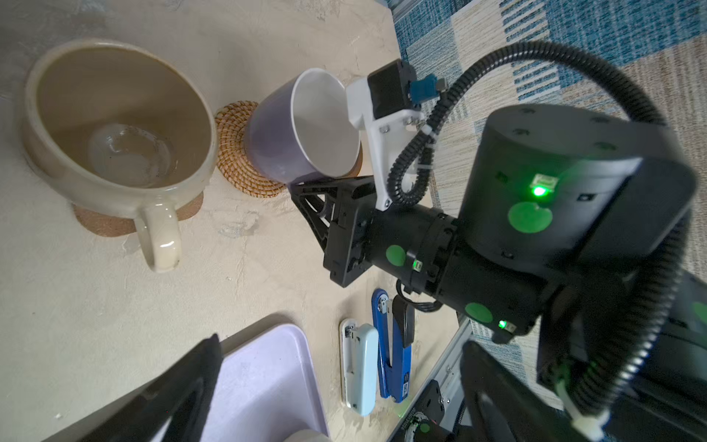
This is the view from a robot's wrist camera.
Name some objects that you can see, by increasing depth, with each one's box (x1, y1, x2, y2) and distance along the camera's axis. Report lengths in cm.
- brown cork coaster: [73, 192, 203, 237], 19.5 cm
- beige ceramic mug: [21, 39, 217, 272], 20.7 cm
- lavender tray: [201, 324, 328, 442], 26.8 cm
- woven wicker coaster: [215, 101, 286, 198], 27.5 cm
- blue stapler: [372, 289, 414, 403], 37.4 cm

